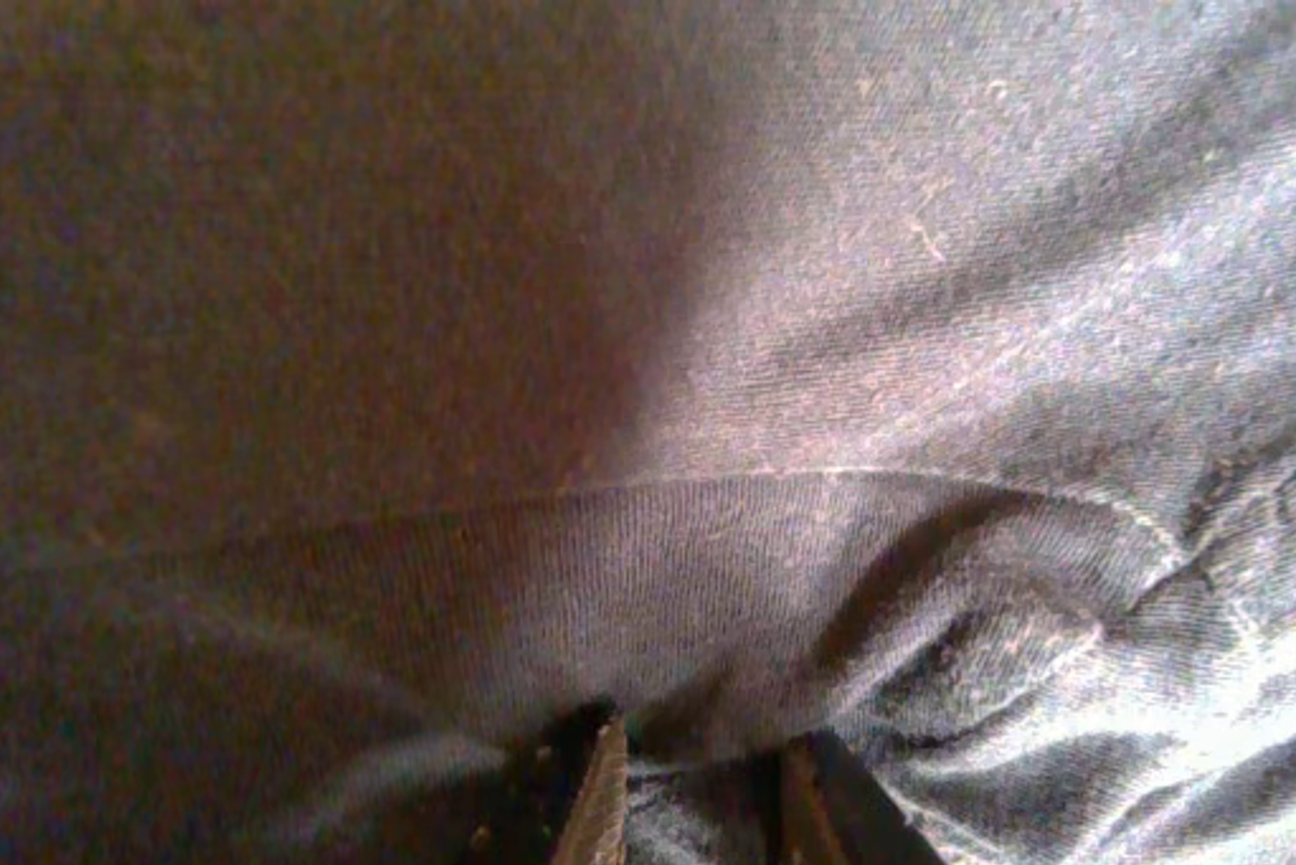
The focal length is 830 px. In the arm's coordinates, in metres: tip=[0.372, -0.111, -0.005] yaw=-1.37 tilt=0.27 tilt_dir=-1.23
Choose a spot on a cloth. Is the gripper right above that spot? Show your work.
Cloth: pixel (774, 369)
Where the gripper would land: (700, 750)
Offset right in the picture ≈ 0.005 m
Offset up in the picture ≈ 0.048 m
Picture right, in the arm's axes = (cos(yaw), sin(yaw)) = (cos(-1.37), sin(-1.37)) = (0.199, -0.980)
Picture up, in the arm's axes = (-sin(yaw), cos(yaw)) = (0.980, 0.199)
Move = offset right * picture right + offset up * picture up = 0.005 * (0.199, -0.980) + 0.048 * (0.980, 0.199) = (0.048, 0.005) m
Target = tip + move = (0.372, -0.111) + (0.048, 0.005) = (0.420, -0.106) m
Length of the move = sqrt(0.048^2 + 0.005^2) = 0.048 m
Lined up (within 0.02 m)? 0.048 >= 0.02, so no
